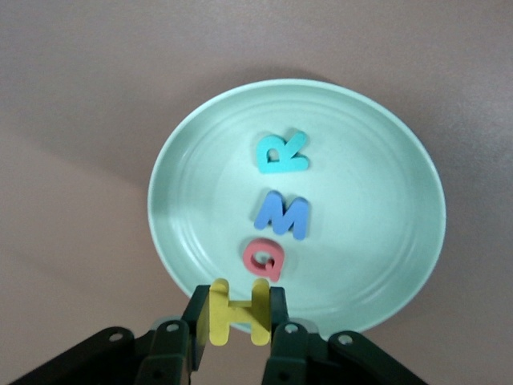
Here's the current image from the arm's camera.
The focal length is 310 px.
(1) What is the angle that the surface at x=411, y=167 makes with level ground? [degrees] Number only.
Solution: 55
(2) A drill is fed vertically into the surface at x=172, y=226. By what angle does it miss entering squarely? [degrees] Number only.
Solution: 43
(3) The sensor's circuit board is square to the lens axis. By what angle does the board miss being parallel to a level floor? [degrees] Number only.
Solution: 25
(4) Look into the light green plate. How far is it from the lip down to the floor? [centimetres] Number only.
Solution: 2
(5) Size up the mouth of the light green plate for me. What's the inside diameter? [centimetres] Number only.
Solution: 19
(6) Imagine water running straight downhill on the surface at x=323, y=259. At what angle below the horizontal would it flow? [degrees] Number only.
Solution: 2
